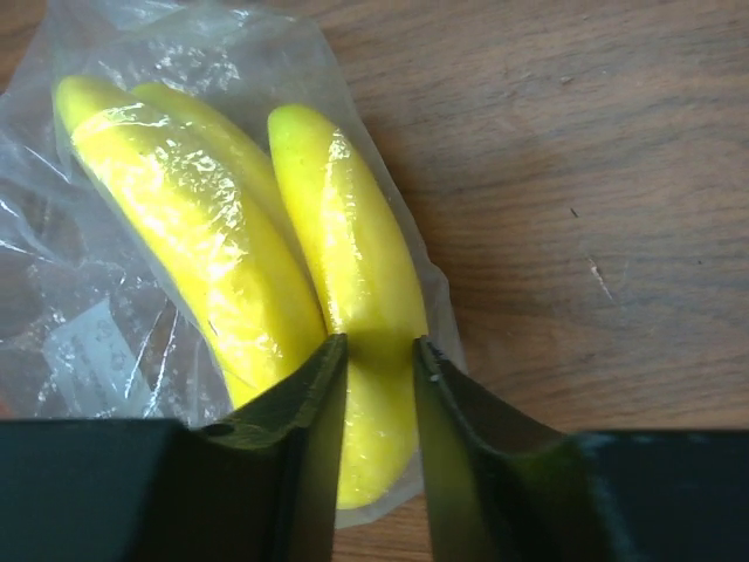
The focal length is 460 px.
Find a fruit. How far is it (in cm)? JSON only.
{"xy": [359, 264], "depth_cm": 14.1}
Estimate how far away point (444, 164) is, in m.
0.179
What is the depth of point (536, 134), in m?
0.167
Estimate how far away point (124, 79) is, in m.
0.203
